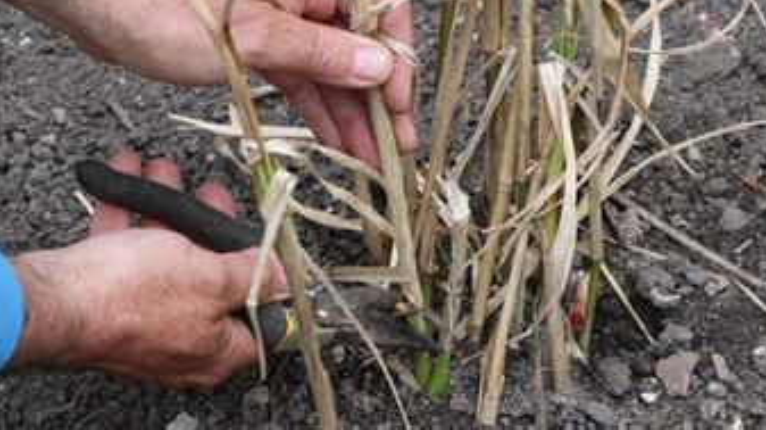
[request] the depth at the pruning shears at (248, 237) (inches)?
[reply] 51.4 in
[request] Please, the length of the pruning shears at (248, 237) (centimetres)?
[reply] 20.0 cm
